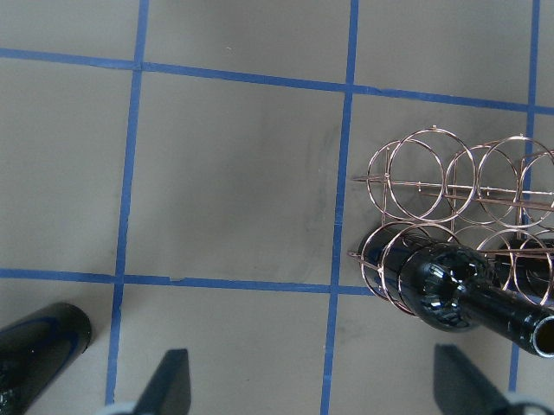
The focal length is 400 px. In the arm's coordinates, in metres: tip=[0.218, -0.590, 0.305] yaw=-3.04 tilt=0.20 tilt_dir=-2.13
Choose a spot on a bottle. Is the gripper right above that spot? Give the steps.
Bottle: pixel (441, 278)
Where the gripper would land: (259, 275)
Gap right in the image ~ 0.130 m
Gap up in the image ~ 0.010 m
Image right, in the arm's axes = (cos(yaw), sin(yaw)) = (cos(-3.04), sin(-3.04)) = (-0.995, -0.101)
Image up, in the arm's axes = (-sin(yaw), cos(yaw)) = (0.101, -0.995)
Move = gap right * image right + gap up * image up = 0.130 * (-0.995, -0.101) + 0.010 * (0.101, -0.995) = (-0.128, -0.023) m
New position = tip + move = (0.218, -0.590) + (-0.128, -0.023) = (0.090, -0.613) m
Length of the move = sqrt((-0.128)**2 + (-0.023)**2) = 0.130 m
Lined up (within 0.02 m)? 0.130 >= 0.02, so no
